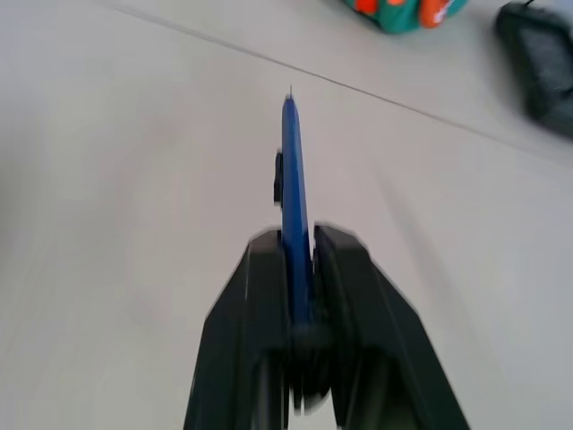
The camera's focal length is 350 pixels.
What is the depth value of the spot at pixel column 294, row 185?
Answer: roughly 3.9 in
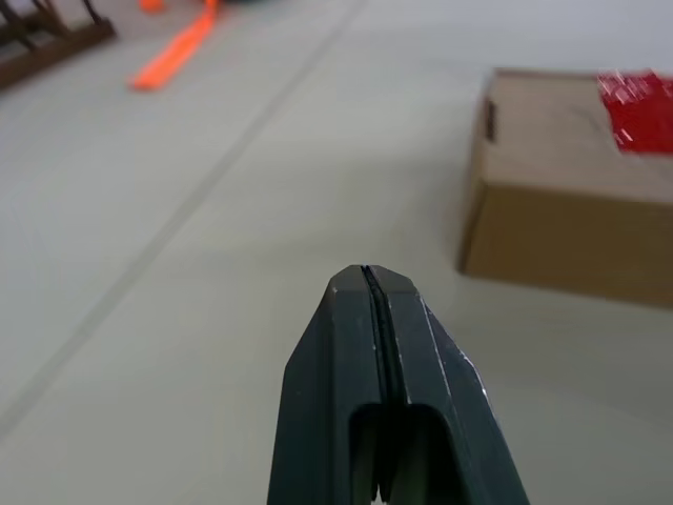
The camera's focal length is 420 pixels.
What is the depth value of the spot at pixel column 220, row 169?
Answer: roughly 11.7 in
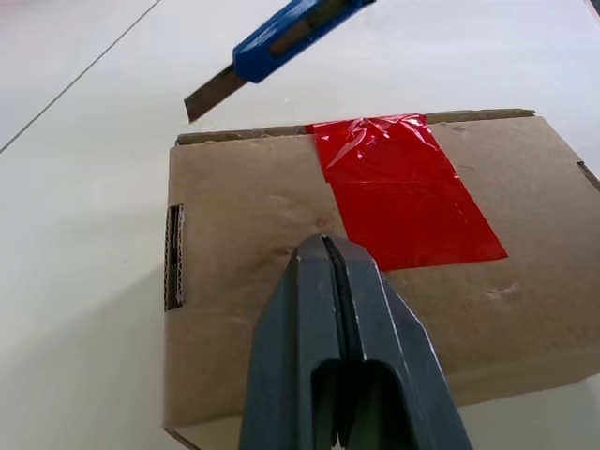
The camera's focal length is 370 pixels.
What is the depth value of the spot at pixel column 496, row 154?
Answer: roughly 5.2 in
